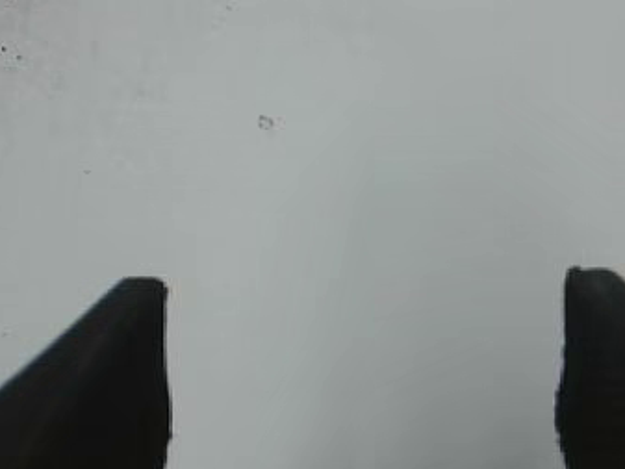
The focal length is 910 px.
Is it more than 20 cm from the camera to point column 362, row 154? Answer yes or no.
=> Yes.
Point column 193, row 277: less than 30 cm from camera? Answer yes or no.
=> No.
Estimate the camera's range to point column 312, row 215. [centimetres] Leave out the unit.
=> 37.9
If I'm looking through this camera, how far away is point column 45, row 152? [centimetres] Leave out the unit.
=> 39.9
